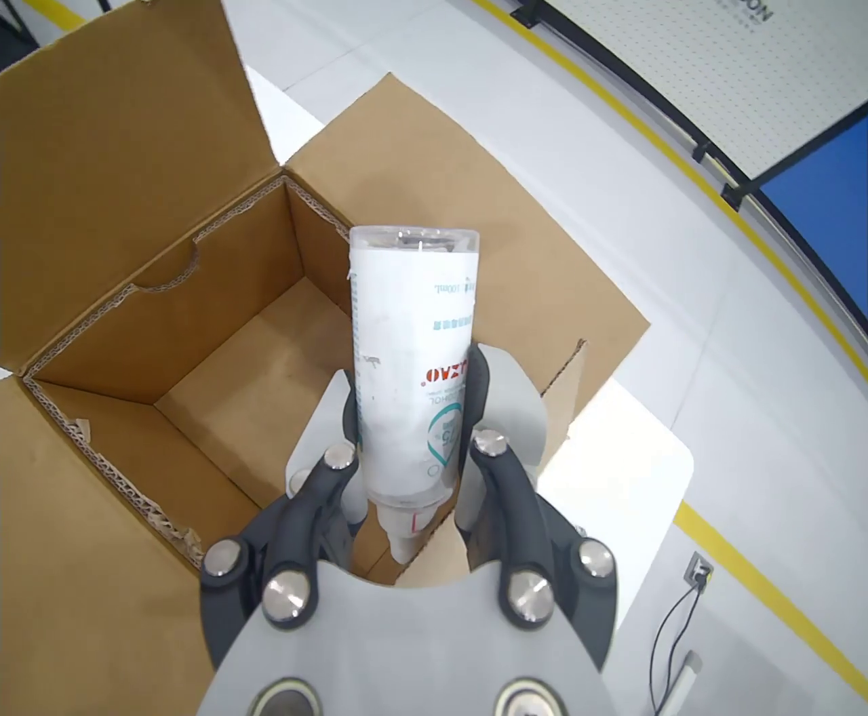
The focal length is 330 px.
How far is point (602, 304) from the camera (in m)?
0.27
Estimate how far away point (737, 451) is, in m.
1.30
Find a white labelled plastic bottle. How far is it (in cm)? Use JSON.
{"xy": [408, 304], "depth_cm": 9.4}
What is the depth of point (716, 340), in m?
1.41
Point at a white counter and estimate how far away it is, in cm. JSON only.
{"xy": [623, 433], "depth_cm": 45.1}
